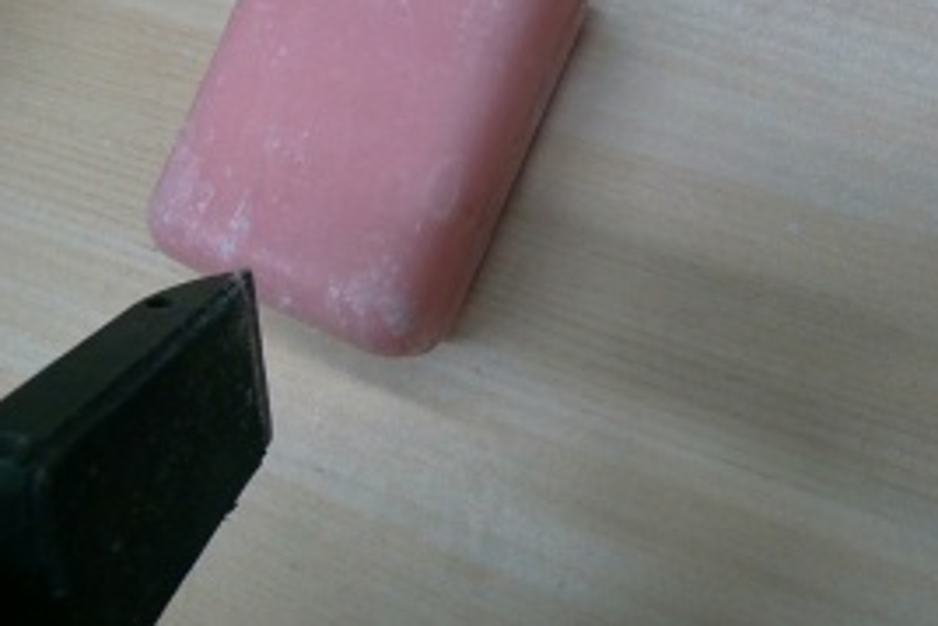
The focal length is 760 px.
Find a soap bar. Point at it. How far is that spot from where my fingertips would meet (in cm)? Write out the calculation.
Where the fingertips would meet: at (625, 292), depth: about 11.2 cm
Soap bar: at (393, 47), depth: about 12.0 cm
Ahead = object depth - fingertip depth = 12.0 - 11.2 = 0.8 cm
Right of the fingertips: about -3.6 cm
Down from the fingertips: about -3.8 cm
Total distance = sqrt(ahead^2 + right^2 + down^2) = sqrt(0.8^2 + (-3.6)^2 + (-3.8)^2) = 5.3 cm
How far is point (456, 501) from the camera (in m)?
0.143
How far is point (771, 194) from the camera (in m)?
0.138
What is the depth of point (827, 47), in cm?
13.8
